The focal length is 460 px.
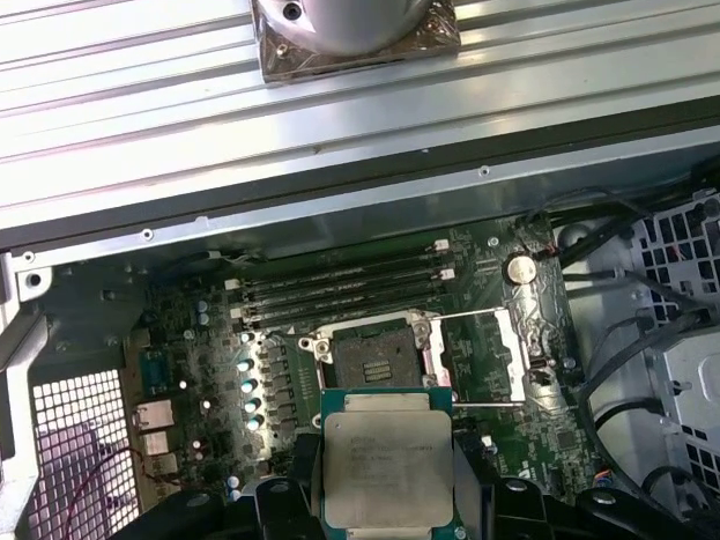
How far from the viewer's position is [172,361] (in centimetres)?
32.7

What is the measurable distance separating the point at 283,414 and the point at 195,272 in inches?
4.62

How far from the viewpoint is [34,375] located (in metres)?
0.219

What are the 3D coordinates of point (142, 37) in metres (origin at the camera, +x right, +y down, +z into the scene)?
(-0.176, -0.188, 0.371)

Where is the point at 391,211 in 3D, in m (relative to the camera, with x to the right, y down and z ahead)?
(0.017, -0.032, 0.252)

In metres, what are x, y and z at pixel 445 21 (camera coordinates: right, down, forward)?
(0.067, -0.194, 0.359)

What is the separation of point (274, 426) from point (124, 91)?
11.31 inches

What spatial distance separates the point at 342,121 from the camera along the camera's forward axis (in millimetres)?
363

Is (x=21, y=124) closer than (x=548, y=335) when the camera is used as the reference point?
No

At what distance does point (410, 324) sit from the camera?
0.324 meters

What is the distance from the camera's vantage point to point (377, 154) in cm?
35.6

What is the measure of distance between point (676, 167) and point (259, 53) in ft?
1.000

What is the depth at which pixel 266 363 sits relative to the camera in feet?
1.068

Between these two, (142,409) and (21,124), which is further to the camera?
(21,124)

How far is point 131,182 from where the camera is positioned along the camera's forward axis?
360 mm

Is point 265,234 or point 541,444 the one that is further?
point 541,444

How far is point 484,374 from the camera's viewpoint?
1.059 feet

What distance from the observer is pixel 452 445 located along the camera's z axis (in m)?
0.154

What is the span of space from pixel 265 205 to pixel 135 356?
0.634ft

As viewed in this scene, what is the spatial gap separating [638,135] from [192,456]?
0.322 metres

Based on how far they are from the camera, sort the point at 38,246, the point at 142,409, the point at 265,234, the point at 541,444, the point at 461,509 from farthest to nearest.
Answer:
1. the point at 541,444
2. the point at 142,409
3. the point at 265,234
4. the point at 38,246
5. the point at 461,509

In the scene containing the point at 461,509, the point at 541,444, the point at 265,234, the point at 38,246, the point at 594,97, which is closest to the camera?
the point at 461,509

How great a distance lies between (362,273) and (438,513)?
0.644 feet
